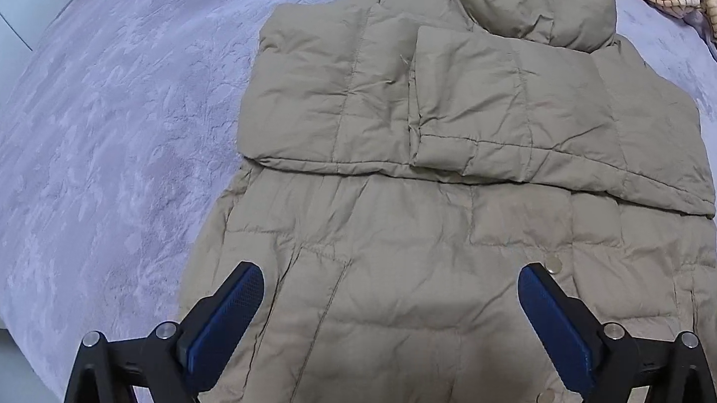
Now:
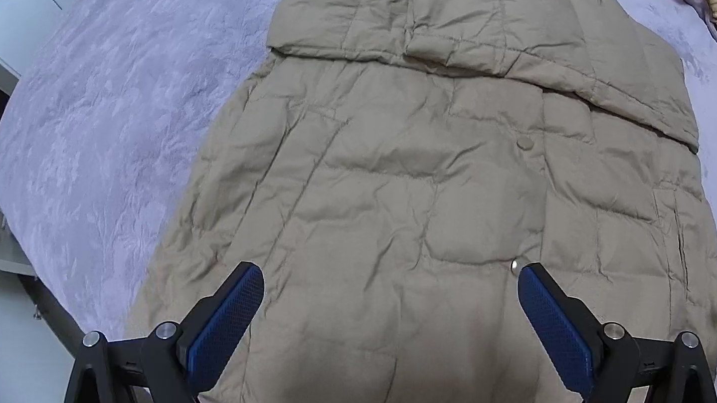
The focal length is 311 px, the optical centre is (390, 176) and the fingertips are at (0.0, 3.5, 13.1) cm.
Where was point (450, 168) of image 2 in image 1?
[476, 319]
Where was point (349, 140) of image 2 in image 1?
[357, 292]
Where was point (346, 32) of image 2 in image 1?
[335, 136]
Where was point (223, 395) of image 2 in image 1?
out of view
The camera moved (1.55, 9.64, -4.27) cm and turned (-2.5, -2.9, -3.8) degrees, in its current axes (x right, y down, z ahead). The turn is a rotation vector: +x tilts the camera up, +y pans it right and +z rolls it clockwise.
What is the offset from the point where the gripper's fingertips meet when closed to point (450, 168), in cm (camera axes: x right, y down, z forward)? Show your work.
Same point in image 1: (476, 319)
Lens distortion: too large to triangulate
Estimated depth ≈ 23.0 cm
Right of the camera = (x − centre x) × depth / focal length = (450 − 390) × 23.0 / 311 = 4.4 cm
Down from the camera = (y − centre y) × depth / focal length = (168 − 176) × 23.0 / 311 = -0.6 cm
Offset = (right, down, depth) − fingertips = (4.4, -0.6, 23.0) − (0.0, 3.5, 13.1) = (4.4, -4.1, 9.9) cm
Between the fingers? no
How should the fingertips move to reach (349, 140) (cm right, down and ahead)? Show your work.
Same point in image 1: (357, 292)
Lens distortion: small
Corrected for the turn = (357, 292) rotated by (2.5, 2.9, 3.8) degrees = (366, 274)
Disparity in y = 274 − 140 = 134 px
Pixels from centre = 274 − 176 = 98 px
Depth = (focal length × move down − pixels from centre × move ahead) / disparity = (311 × 9.64 − 98 × (-4.27)) / 134 = (2998.04 − (-418.46)) / 134 = 3416.5 / 134 = 25.5 cm
Right of the camera = (x − centre x) × depth / focal length = (349 − 390) × 25.5 / 311 = -3.4 cm
Down from the camera = (y − centre y) × depth / focal length = (140 − 176) × 25.5 / 311 = -3.0 cm
Offset = (right, down, depth) − fingertips = (-3.4, -3.0, 25.5) − (0.0, 3.5, 13.1) = (-3.4, -6.5, 12.4) cm
Between the fingers? no
